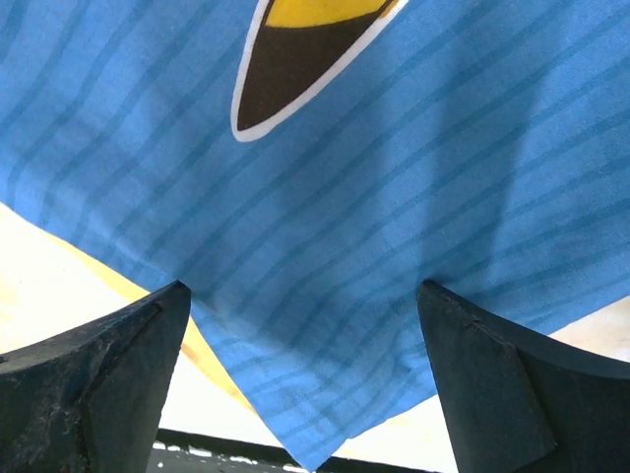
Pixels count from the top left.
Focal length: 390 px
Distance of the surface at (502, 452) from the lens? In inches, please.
The surface at (502, 452) appears at a camera distance of 3.5 in.

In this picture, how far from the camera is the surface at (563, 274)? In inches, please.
The range from the camera to the surface at (563, 274) is 5.1 in.

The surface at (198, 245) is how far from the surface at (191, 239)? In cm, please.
The Euclidean distance from the surface at (191, 239) to the surface at (198, 245) measures 0.3 cm.

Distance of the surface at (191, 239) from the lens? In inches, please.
The surface at (191, 239) appears at a camera distance of 5.6 in.

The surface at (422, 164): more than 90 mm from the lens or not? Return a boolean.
true

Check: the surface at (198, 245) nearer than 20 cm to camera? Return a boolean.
true

